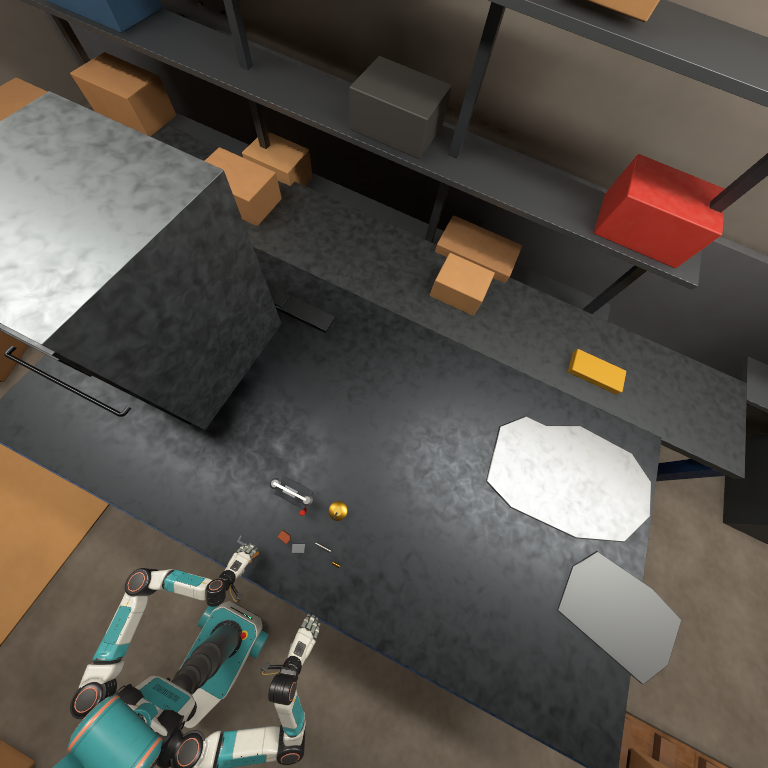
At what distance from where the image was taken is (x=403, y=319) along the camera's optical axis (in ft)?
6.99

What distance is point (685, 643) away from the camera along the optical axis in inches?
93.73

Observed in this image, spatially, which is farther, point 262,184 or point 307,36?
point 307,36

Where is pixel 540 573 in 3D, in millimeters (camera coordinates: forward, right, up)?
(1664, 815, -987)

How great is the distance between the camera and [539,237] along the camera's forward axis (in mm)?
2916

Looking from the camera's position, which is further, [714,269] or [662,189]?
[714,269]

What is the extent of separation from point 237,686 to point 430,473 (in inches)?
74.17

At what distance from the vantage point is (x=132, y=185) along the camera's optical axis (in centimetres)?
103.5

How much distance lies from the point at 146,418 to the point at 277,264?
123.7cm

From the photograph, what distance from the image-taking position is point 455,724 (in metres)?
2.08

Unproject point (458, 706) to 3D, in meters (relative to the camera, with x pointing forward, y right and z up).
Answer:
(2.117, 0.494, -2.138)

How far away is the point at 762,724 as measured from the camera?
224.9cm

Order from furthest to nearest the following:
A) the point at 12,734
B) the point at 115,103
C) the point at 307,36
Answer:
the point at 115,103, the point at 307,36, the point at 12,734

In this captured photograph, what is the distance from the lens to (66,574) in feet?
7.08

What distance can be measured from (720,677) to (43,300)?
172.04 inches

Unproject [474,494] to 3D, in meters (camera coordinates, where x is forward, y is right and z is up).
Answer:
(1.773, 0.502, -0.613)

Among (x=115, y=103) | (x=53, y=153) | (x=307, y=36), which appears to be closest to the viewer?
(x=53, y=153)

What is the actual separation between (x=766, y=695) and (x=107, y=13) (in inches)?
253.37

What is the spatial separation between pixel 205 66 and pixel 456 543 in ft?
10.80

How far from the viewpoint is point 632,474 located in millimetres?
1886

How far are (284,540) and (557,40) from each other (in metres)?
3.25

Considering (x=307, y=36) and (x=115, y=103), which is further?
(x=115, y=103)

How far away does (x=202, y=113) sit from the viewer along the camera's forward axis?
3391 millimetres
